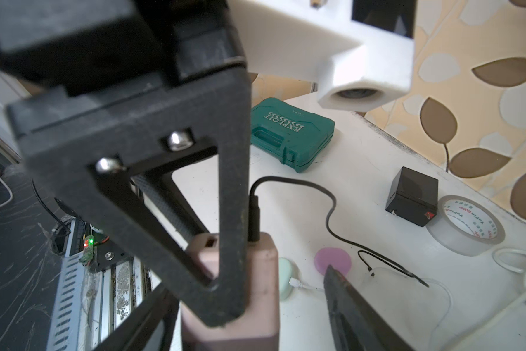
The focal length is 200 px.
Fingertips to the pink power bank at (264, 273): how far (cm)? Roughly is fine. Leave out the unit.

2

